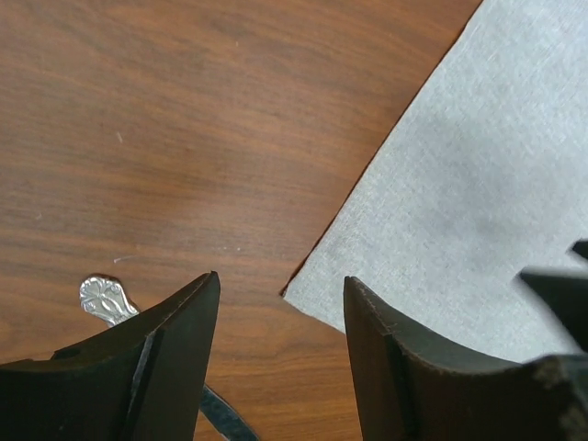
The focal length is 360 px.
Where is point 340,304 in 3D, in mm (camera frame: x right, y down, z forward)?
(34, 69, 306)

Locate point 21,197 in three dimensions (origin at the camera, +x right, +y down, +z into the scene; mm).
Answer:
(-157, -14, 200)

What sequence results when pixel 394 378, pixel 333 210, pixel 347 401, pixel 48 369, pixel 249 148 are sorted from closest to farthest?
pixel 48 369 < pixel 394 378 < pixel 249 148 < pixel 333 210 < pixel 347 401

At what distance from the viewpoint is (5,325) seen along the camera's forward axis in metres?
0.21

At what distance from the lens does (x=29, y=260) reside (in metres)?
0.21

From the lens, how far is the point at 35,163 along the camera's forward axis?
0.650 feet

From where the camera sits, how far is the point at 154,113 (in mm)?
215

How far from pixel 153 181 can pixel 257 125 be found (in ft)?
0.25

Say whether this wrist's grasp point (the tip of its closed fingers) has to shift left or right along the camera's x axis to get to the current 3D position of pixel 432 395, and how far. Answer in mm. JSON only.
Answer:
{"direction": "right", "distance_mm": 28}

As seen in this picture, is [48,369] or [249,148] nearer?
[48,369]

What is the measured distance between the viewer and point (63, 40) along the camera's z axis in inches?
7.45

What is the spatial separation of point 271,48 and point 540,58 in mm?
256

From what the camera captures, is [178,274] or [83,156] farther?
[178,274]

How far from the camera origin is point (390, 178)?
0.29m

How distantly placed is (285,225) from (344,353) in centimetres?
13.7

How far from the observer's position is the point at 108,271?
22.8 cm

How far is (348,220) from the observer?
287mm

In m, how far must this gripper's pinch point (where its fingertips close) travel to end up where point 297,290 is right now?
0.14

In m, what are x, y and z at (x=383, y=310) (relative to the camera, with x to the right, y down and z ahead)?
(0.024, 0.025, 0.104)

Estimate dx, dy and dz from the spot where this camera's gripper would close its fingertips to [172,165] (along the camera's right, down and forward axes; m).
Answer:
(-0.073, -0.061, 0.078)

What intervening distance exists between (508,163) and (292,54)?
0.23 meters

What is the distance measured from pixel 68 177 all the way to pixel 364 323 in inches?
7.58

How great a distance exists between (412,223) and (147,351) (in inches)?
10.68

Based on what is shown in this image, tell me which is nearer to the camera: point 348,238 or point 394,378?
point 394,378

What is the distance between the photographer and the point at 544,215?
14.99 inches

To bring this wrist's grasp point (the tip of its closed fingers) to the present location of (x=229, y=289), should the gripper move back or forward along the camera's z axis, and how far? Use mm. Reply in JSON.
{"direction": "forward", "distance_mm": 115}

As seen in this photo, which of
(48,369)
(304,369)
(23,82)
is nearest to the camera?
(48,369)
